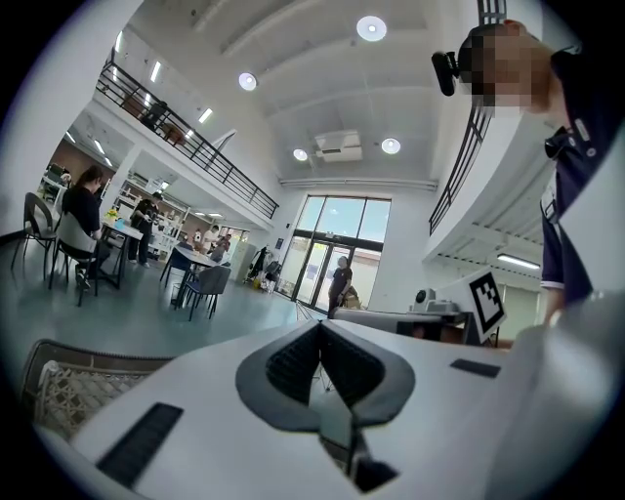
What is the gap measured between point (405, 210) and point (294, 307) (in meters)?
4.61

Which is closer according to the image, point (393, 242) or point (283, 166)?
point (393, 242)

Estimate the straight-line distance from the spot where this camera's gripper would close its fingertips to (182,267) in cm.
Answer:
295.6

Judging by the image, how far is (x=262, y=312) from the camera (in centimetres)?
288.6

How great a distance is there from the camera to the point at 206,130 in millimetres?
4245

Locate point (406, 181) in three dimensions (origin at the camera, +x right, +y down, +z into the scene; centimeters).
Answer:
(290.9, -215.7, 396.4)

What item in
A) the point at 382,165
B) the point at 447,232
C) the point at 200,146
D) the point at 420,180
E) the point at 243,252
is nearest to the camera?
the point at 447,232

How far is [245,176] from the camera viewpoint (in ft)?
15.12

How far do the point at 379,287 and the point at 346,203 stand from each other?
318.3 cm

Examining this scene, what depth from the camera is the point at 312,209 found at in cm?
573.1

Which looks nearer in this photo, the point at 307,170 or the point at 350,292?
the point at 350,292

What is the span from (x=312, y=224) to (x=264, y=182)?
268.0cm

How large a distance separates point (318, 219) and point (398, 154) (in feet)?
11.86

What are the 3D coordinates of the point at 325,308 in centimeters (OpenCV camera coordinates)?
(36.3, 187.8, 451.7)

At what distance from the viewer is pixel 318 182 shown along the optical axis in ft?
17.69

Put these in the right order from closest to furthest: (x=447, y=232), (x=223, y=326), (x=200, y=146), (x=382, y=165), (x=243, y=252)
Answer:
(x=223, y=326), (x=447, y=232), (x=200, y=146), (x=382, y=165), (x=243, y=252)

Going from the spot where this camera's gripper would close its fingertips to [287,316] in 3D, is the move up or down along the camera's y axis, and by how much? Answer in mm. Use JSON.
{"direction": "down", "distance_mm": 1516}

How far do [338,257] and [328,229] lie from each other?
1.07 metres

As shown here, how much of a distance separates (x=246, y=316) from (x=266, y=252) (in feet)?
9.30

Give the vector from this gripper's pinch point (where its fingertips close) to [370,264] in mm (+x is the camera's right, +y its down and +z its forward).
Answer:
(1723, 399, 4249)

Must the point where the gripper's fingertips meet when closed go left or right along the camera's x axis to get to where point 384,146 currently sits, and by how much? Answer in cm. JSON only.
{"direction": "right", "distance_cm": 195.8}

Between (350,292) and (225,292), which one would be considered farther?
(350,292)

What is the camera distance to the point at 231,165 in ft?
13.45

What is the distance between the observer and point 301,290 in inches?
197.08

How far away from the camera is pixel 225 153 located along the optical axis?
4.04 meters

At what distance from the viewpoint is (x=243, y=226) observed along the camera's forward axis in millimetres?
6307

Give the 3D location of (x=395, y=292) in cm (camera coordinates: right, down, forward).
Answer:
(220.9, 118.1, 366.7)
